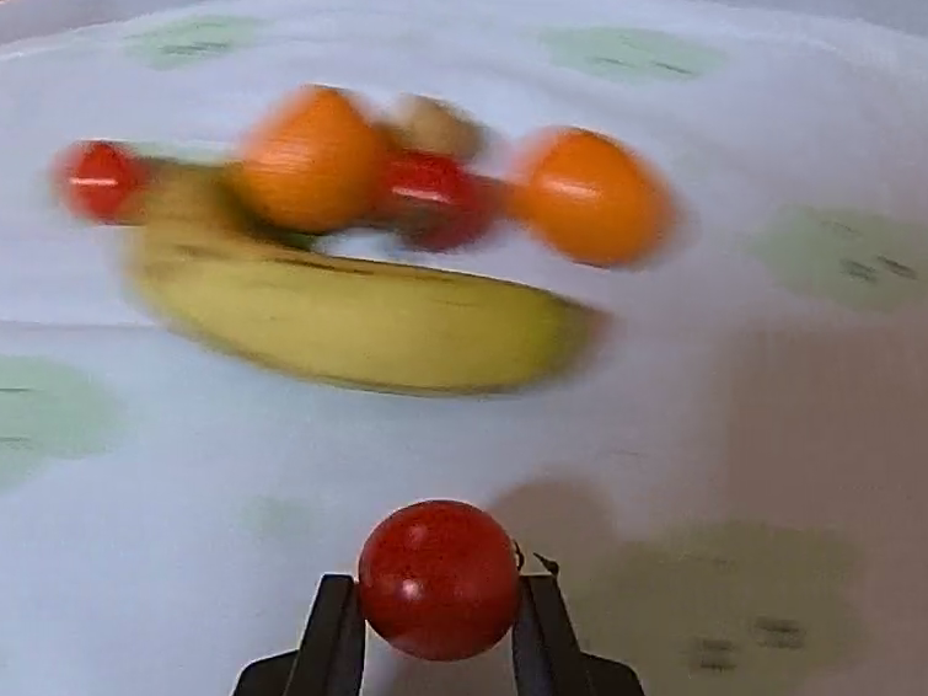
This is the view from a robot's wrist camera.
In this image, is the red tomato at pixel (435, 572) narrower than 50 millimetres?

Yes.

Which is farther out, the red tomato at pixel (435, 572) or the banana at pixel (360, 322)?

The banana.

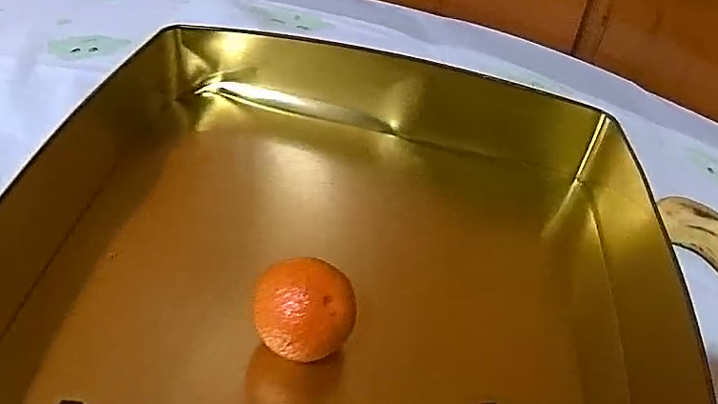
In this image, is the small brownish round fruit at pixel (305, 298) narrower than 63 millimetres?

Yes.

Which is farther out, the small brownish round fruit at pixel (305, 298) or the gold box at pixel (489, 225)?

The gold box.

